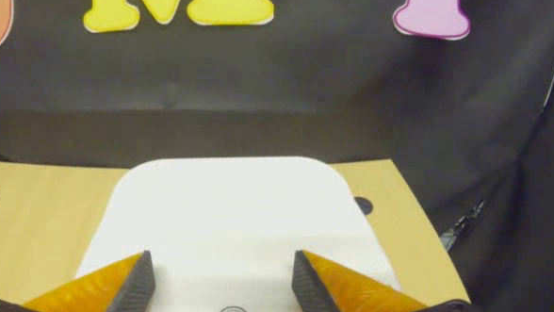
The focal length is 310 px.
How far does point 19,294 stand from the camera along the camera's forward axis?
1.099ft

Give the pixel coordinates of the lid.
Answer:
(227, 240)

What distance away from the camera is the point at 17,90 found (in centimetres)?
46.1

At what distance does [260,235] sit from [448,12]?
0.539 m

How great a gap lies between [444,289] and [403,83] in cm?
46.9

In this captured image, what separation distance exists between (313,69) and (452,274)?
21.16 inches

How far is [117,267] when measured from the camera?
129mm

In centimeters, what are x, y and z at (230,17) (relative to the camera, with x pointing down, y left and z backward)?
(-26.2, 7.2, -45.3)

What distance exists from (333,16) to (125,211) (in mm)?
461

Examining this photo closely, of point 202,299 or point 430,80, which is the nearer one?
point 202,299

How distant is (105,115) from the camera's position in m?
0.547

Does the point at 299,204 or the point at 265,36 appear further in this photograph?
the point at 265,36

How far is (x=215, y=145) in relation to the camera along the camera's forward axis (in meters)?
0.628

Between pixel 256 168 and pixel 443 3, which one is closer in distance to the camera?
pixel 256 168

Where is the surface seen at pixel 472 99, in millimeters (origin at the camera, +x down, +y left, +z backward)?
(-134, -475, -599)

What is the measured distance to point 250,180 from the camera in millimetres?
260

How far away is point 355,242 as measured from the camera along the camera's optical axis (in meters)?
0.212

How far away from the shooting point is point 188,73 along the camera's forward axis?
0.516m
